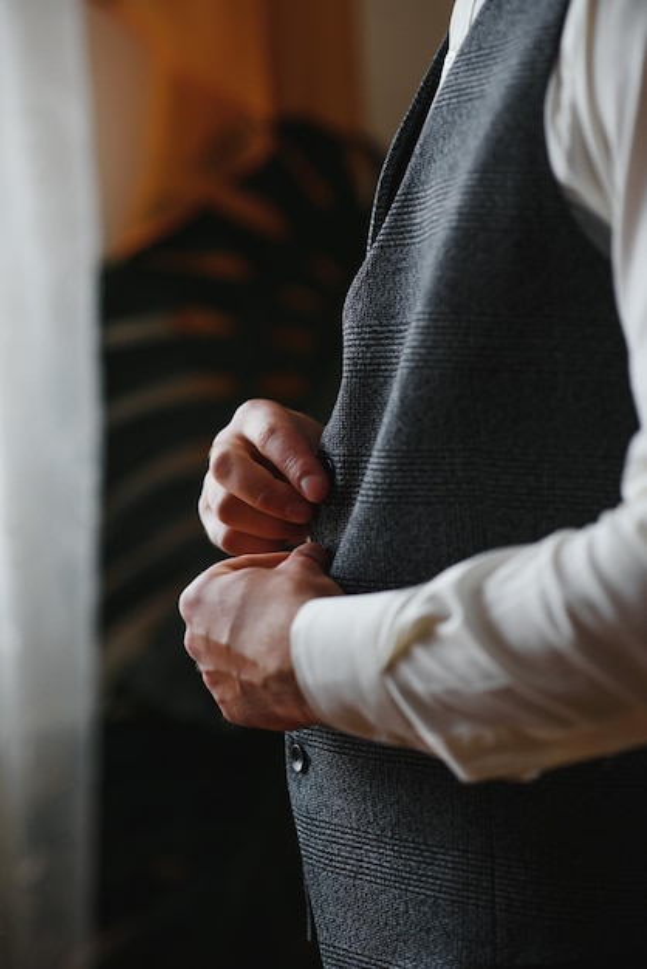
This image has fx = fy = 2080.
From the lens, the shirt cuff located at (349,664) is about 109.0 cm away.
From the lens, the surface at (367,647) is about 108.1 cm away.
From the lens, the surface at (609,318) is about 111.1 cm away.
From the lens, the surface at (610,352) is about 111.3 cm away.
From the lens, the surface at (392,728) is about 109.6 cm away.
